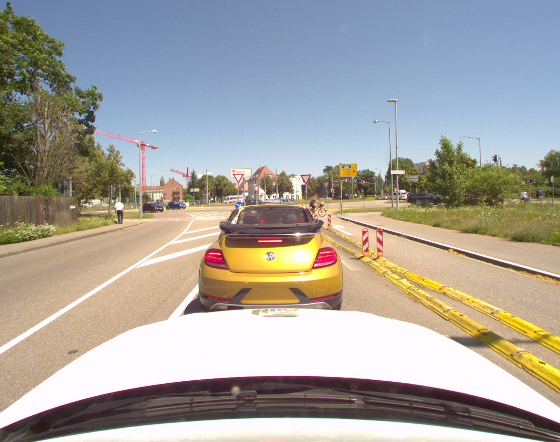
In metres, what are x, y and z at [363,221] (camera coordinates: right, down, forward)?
(4.86, -0.01, 17.49)

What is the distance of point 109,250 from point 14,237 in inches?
223

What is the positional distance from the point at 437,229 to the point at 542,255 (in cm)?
537

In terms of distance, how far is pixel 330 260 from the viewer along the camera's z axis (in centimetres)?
373

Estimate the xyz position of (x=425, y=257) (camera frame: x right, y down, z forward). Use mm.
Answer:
(3656, 870, 7629)

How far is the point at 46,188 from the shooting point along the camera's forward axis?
1485 cm

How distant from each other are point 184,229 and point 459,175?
2101 centimetres

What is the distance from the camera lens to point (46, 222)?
15.0 m

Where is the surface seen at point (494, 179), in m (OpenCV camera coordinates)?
(16.50, -3.20, 23.00)

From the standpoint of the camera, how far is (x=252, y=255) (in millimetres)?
3460

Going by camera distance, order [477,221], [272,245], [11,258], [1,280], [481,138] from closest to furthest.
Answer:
[272,245]
[1,280]
[11,258]
[477,221]
[481,138]

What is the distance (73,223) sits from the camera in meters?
17.6

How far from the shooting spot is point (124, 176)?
35292 millimetres

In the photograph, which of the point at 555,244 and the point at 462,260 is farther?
the point at 555,244

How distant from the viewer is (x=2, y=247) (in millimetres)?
10945

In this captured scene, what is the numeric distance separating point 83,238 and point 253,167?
14.6m

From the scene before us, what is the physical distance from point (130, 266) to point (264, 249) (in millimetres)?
4991

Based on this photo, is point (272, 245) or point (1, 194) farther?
point (1, 194)

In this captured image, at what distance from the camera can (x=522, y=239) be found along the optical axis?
8.78m

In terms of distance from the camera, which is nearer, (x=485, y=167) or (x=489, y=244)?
(x=489, y=244)

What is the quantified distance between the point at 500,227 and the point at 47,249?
16.6m

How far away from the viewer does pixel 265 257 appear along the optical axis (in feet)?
11.6

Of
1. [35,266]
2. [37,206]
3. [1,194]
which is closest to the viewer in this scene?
[35,266]
